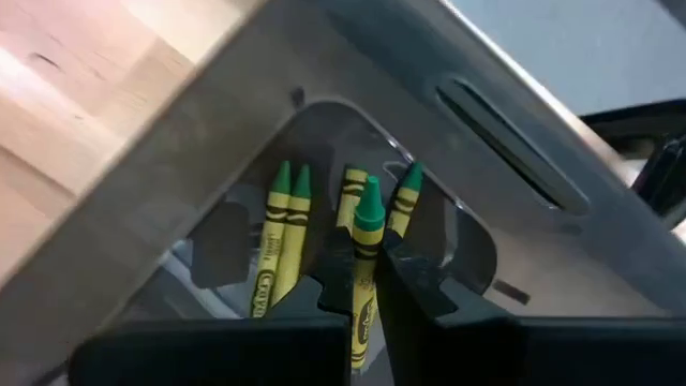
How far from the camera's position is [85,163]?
0.480 ft

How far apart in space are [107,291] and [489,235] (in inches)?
6.73

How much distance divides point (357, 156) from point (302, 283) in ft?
0.302

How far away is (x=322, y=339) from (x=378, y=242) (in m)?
0.064

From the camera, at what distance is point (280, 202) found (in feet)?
0.480

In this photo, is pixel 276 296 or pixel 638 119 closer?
pixel 276 296

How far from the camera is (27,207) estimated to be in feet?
0.473

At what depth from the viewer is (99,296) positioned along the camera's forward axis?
0.486 ft

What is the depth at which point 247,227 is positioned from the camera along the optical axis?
0.153 metres

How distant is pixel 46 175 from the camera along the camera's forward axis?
0.475 feet

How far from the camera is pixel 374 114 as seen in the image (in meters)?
0.156

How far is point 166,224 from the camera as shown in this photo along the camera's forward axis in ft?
0.493

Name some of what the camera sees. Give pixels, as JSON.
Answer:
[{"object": "green crayon", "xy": [367, 252]}]

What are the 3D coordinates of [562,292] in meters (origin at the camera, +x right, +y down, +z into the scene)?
(0.106, 0.049, 0.165)

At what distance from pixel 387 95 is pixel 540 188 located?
8.3 cm

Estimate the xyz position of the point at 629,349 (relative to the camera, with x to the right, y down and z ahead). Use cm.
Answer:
(3.0, 1.6, 3.6)
